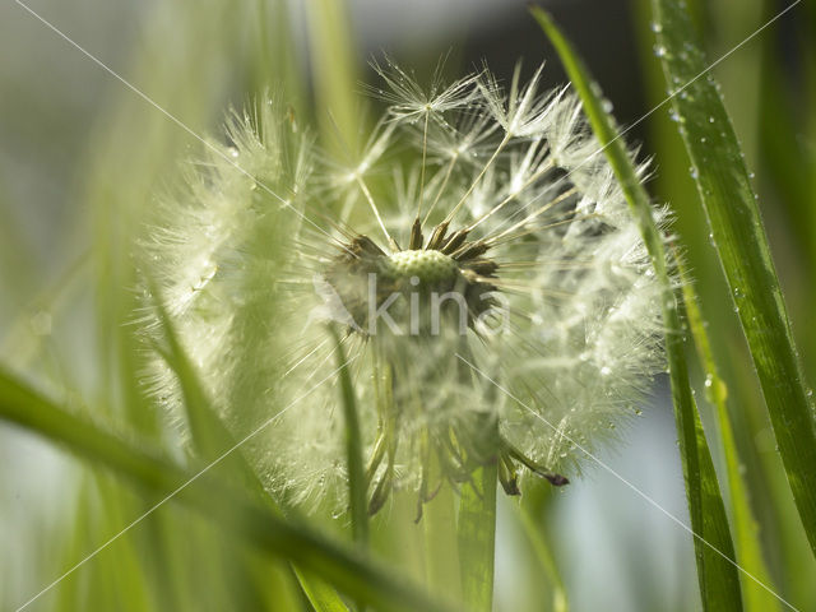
Query: How far away from the viewer does point column 207, row 429 sit? I need it in inches.
Result: About 3.2 inches.
Query: How far does point column 415, row 335 lie from the point of view of this shot? I need it in inches.
Result: Somewhere near 4.2 inches.
Query: Compute the depth of the green grass blade at pixel column 353, row 448 in camera coordinates. I need it in inches.
Result: Close to 3.2 inches.
Query: Please report the distance between the lens and the dandelion seed at pixel column 416, row 288. I need it in inches.
Result: Estimated at 4.3 inches.
Query: Checking: how far is point column 395, row 337 from my camera right now? I need it in inches.
Result: 4.2 inches from the camera.
